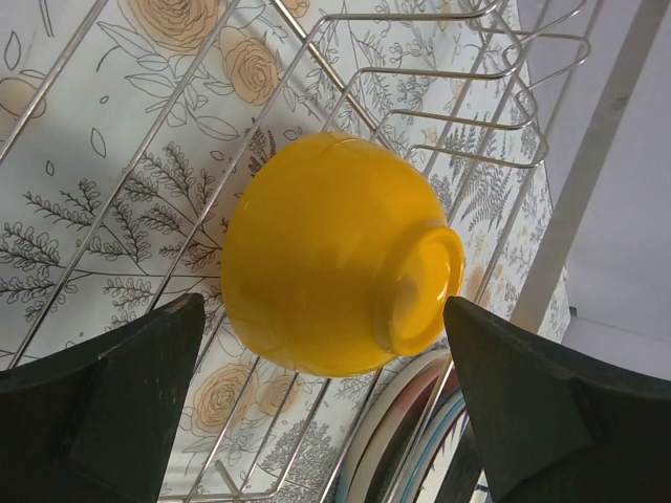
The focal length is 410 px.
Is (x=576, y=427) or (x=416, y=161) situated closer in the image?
(x=576, y=427)

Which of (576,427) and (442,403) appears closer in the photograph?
(576,427)

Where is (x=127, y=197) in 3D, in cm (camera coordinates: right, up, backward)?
(-7.5, 2.2, -15.4)

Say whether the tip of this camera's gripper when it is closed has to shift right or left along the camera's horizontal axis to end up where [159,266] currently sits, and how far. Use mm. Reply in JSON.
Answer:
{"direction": "left", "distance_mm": 68}

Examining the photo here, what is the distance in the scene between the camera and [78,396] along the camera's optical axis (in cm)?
7.6

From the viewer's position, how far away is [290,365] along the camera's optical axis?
0.535 ft

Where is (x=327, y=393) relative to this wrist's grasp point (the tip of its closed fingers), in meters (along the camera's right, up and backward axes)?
(0.002, -0.076, -0.129)

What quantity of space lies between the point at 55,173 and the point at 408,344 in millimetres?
138

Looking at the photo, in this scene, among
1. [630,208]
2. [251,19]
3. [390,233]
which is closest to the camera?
[390,233]

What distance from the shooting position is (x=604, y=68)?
37.8cm

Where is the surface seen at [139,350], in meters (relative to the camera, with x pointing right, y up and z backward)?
(-0.046, -0.023, -0.101)

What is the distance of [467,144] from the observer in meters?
0.330

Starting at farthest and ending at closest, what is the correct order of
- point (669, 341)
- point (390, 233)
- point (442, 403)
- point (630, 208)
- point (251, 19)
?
1. point (669, 341)
2. point (630, 208)
3. point (442, 403)
4. point (251, 19)
5. point (390, 233)

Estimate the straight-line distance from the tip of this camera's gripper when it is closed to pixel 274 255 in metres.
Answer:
0.026

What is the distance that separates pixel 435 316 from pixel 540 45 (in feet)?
1.142

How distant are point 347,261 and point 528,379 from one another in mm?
65

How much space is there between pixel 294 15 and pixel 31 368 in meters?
0.174

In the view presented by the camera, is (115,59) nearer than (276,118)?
Yes

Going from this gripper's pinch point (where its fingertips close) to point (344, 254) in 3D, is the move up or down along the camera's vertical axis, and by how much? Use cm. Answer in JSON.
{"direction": "up", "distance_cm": 1.8}

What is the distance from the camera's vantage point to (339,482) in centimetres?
31.3

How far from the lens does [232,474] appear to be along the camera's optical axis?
231 millimetres

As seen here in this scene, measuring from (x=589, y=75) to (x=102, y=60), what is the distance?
42.9 centimetres

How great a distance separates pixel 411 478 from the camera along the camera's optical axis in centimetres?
27.9

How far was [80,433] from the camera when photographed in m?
0.077

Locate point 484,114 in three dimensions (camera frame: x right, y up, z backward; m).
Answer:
(0.131, 0.117, -0.340)

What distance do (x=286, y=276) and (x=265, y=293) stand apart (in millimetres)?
12

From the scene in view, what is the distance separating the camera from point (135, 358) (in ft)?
0.323
